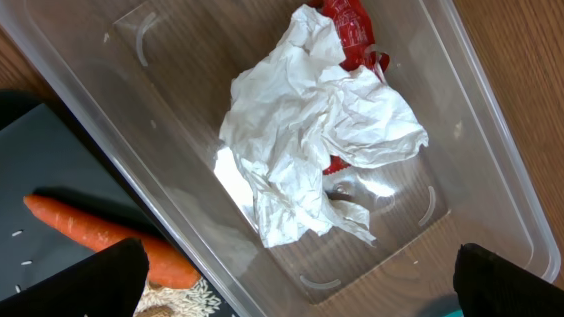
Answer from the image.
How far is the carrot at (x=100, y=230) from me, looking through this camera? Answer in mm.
230 mm.
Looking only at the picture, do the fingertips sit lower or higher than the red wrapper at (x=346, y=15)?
Lower.
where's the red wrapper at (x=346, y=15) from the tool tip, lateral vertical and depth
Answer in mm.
Right: 29 mm, up: 52 mm, forward: 160 mm.
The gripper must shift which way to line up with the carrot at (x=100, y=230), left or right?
Left.
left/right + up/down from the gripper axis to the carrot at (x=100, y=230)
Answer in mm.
Left: 144 mm, down: 86 mm.
